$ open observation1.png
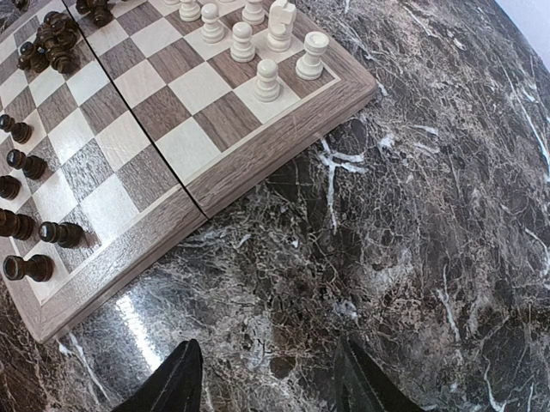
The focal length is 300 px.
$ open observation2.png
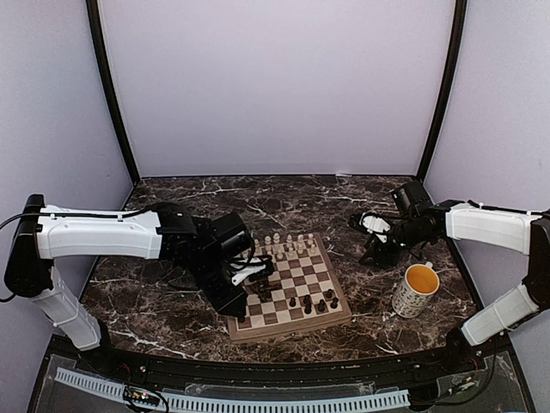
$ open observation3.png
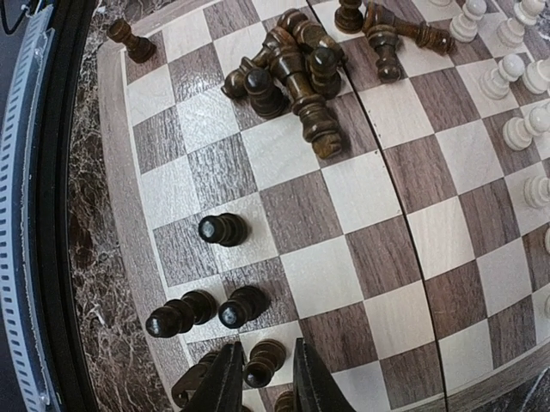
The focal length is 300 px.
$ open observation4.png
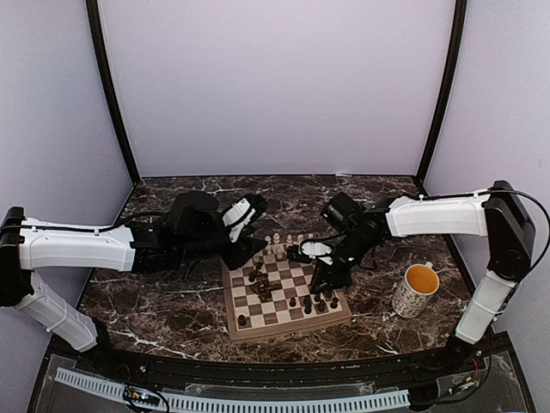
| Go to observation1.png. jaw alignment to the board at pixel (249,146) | 0.4 inches to the left and 1.9 inches up |
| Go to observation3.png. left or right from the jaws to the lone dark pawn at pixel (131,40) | left |
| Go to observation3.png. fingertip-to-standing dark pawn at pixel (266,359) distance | 0.8 inches |
